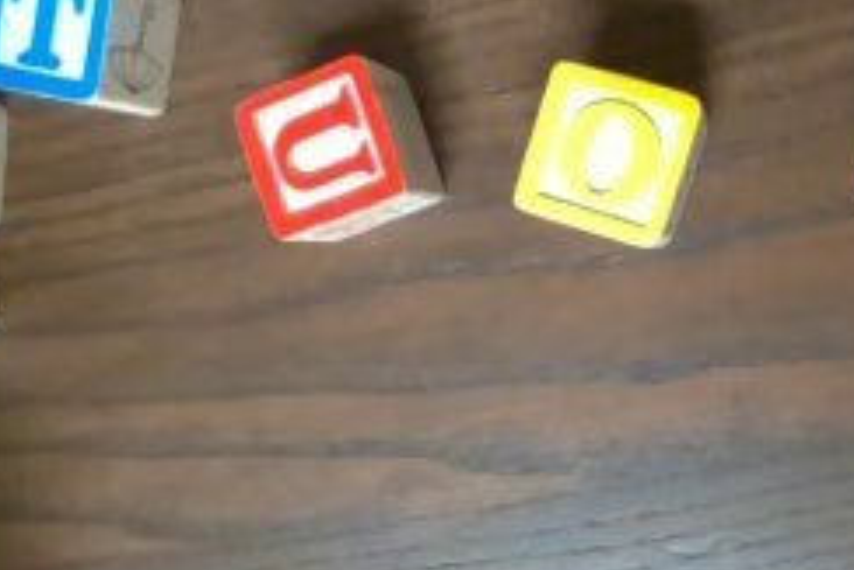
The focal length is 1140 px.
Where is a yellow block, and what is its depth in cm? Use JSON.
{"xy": [617, 127], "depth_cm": 21.6}
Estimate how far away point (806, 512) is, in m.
0.24
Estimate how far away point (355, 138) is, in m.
0.23
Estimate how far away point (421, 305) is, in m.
0.26
